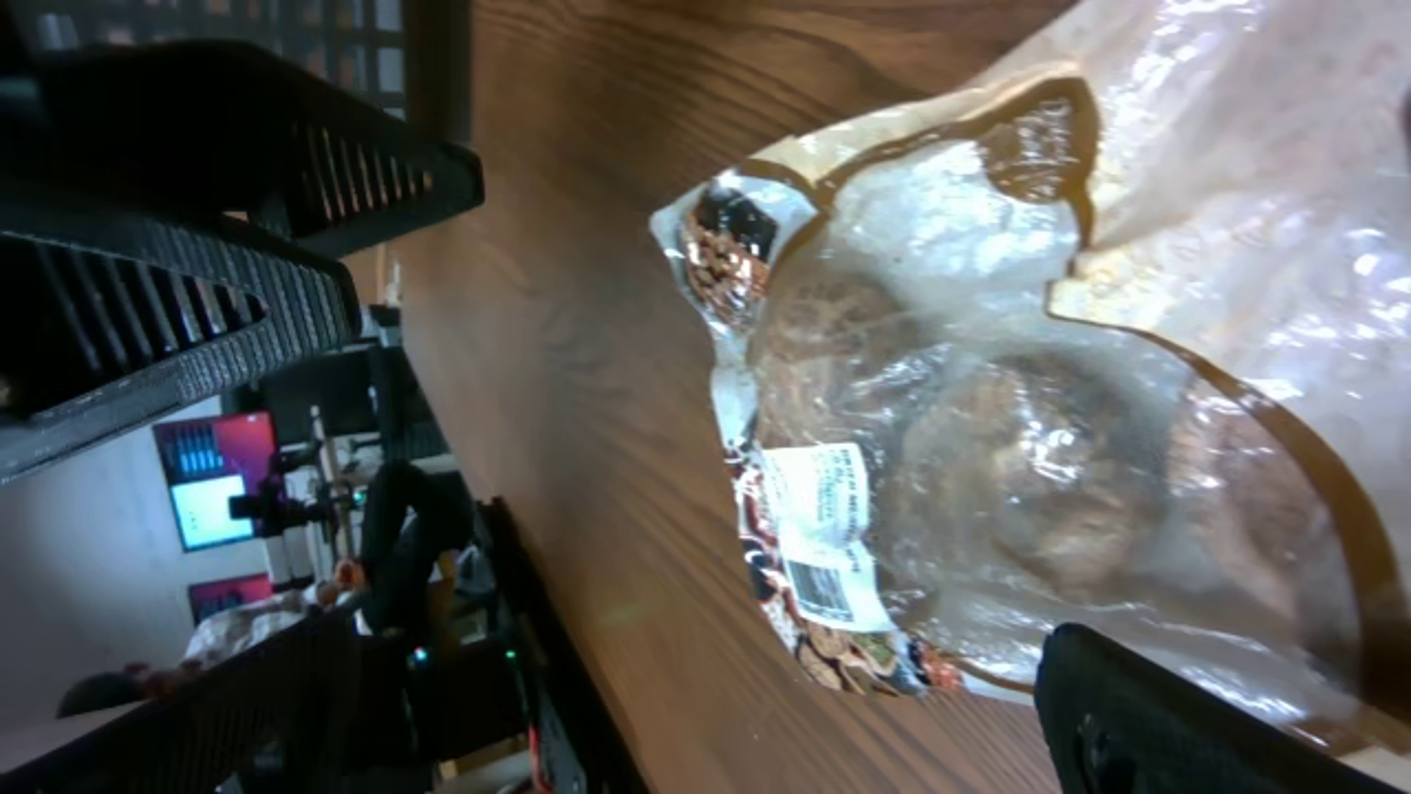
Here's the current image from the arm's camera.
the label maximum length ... 2 inches
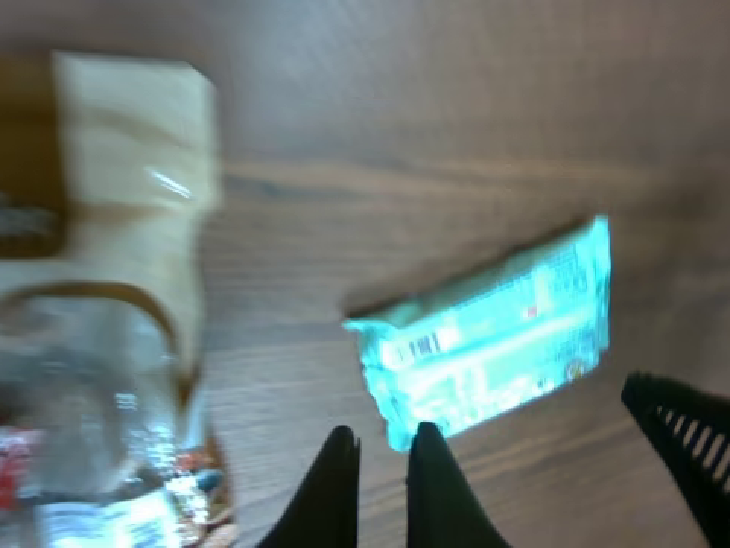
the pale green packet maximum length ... 5 inches
